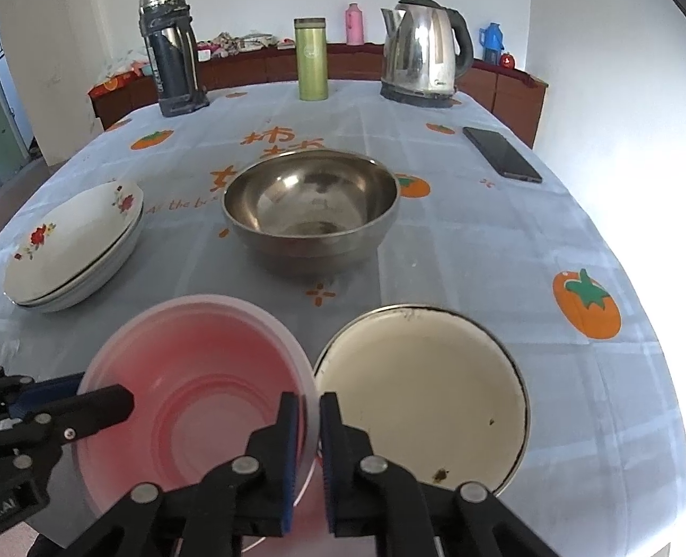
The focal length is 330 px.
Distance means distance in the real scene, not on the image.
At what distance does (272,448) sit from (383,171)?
214mm

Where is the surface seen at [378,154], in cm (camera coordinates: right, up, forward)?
(4.8, 16.0, 39.7)

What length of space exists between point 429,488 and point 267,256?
16.6 centimetres

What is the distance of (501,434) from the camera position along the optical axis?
13.5 centimetres

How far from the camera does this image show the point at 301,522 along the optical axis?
0.127 metres

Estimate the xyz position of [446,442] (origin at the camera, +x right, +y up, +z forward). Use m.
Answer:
(0.060, -0.088, 0.157)

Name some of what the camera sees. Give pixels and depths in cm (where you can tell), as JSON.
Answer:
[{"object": "steel kettle", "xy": [426, 49]}, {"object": "cream enamel plate", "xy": [421, 393], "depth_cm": 17.5}, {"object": "dark thermos", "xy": [172, 54]}, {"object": "steel bowl", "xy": [309, 208], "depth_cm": 27.0}, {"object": "phone", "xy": [500, 152], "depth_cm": 42.6}, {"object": "translucent pink bowl", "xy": [198, 382], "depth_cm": 15.5}]

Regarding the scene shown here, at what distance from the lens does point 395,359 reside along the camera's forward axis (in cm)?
17.2

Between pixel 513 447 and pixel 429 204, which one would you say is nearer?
pixel 513 447

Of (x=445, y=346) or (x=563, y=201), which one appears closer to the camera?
(x=445, y=346)

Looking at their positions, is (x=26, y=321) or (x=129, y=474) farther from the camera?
(x=26, y=321)

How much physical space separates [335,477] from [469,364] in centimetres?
11.1

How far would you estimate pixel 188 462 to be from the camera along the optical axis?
5.34 inches

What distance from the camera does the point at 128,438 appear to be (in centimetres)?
12.1

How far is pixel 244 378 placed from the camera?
0.153 meters

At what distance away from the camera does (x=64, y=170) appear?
485mm

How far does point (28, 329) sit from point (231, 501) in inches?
12.21

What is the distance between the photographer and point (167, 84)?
552mm
